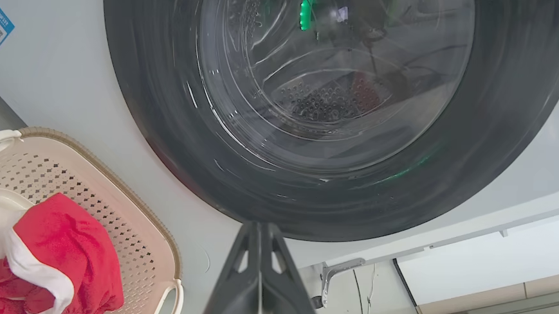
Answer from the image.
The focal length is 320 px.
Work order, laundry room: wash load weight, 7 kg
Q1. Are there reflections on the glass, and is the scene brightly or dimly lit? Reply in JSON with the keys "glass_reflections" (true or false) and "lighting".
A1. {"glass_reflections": true, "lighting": "bright"}

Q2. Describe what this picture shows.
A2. A dark gripper points toward the round, dark-rimmed door of a white front-loading washing machine, with a laundry basket of fabric off to the left.

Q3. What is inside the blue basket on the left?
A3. The basket is actually beige or pale pink, and it holds red and white fabric.

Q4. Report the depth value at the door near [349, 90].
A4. 40.3 cm

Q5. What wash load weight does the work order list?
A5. 7 kg

